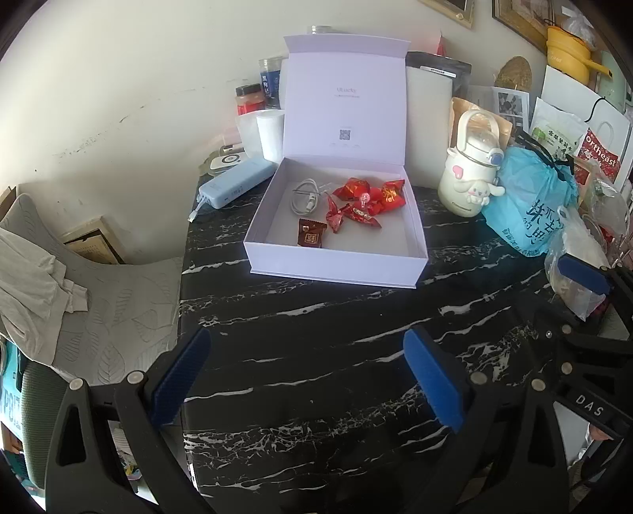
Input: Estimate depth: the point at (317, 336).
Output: Approximately 267 mm
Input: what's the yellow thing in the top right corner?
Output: a yellow pot with a handle
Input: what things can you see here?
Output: there's a black marbled table with an open lavender box holding red-wrapped candies and a white cable, plus a white flask, plastic bags, a blue pouch, some jars and a chair with a cloth on it.
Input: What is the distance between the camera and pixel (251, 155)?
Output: Approximately 500 mm
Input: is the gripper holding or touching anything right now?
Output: no, the blue-padded grippers are open and empty.
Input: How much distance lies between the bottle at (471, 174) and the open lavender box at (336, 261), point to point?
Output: Approximately 272 mm
